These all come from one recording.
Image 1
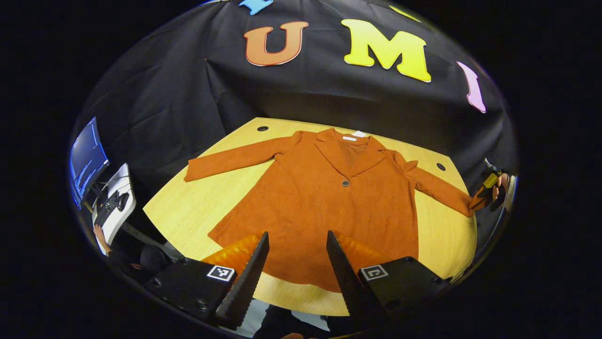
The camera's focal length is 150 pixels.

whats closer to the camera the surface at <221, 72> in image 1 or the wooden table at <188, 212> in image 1 wooden table at <188, 212> in image 1
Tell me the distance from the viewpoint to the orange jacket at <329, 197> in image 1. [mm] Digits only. 348
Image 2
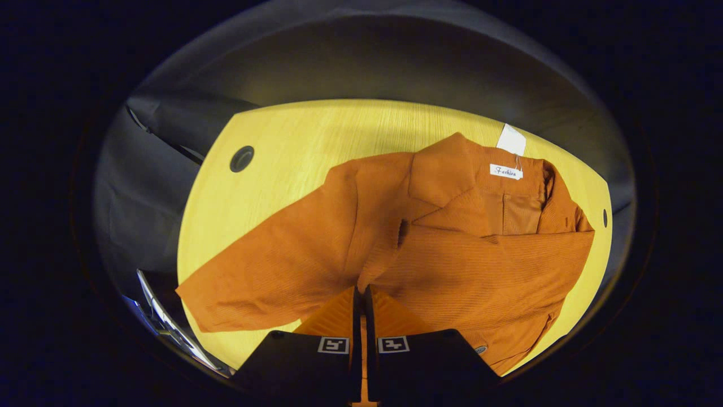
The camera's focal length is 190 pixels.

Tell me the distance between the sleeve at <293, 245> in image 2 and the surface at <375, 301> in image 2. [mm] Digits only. 111
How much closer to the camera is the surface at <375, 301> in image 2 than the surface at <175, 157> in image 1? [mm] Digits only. 569
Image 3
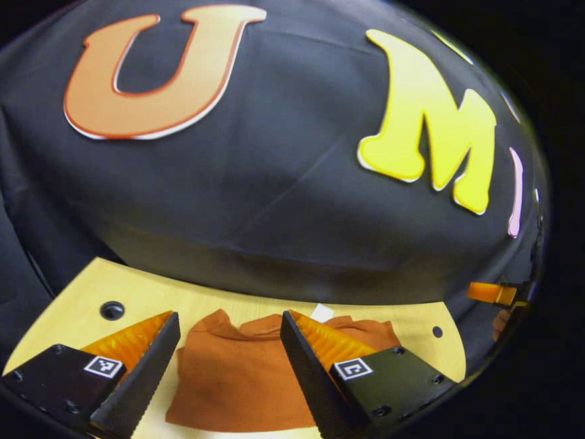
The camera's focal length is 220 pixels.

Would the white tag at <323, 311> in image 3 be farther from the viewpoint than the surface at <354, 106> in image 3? yes
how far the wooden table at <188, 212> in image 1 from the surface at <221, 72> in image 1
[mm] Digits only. 757
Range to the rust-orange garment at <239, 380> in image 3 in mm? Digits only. 249
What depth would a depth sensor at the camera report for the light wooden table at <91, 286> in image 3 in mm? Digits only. 306
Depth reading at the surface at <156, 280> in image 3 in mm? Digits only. 375
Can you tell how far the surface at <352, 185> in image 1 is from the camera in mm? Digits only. 373
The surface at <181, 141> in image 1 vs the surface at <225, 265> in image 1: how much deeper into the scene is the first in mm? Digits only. 592
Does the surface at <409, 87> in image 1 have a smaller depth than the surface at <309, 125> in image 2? no
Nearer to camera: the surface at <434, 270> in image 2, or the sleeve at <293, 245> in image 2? surface at <434, 270> in image 2
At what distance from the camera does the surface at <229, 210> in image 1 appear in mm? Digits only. 328
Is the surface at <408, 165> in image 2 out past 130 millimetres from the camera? yes
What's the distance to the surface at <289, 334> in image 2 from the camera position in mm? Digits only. 64
